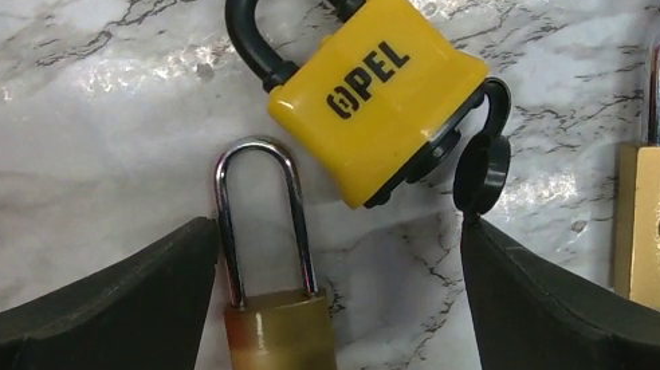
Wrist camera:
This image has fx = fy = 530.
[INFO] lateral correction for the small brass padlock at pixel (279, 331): left
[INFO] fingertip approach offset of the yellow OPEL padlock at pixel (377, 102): 9 mm
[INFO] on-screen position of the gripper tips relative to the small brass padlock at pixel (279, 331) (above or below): above
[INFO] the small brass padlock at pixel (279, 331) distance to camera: 147 mm
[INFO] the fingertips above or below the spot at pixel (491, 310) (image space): above
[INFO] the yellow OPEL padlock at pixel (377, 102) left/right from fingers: right by 11 mm
